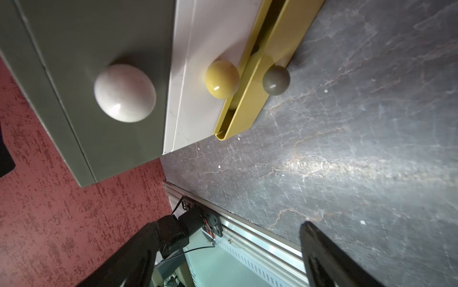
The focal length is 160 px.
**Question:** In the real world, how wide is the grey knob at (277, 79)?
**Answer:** Maybe 2.7 centimeters.

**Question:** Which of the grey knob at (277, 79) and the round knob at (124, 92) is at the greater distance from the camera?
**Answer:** My answer is the grey knob.

